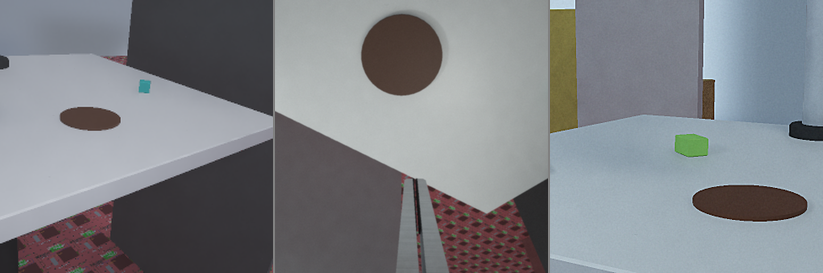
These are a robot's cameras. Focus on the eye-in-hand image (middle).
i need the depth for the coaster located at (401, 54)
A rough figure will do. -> 277mm.
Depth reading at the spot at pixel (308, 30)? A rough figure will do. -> Around 258mm.
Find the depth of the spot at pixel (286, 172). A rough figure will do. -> It's 639mm away.
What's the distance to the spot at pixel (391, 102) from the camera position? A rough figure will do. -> The depth is 323mm.
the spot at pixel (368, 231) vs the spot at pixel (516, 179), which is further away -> My answer is the spot at pixel (368, 231).
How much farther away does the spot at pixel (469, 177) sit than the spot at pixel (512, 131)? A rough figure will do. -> Just about 66mm.
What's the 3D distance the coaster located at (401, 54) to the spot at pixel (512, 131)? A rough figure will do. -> My estimate is 208mm.
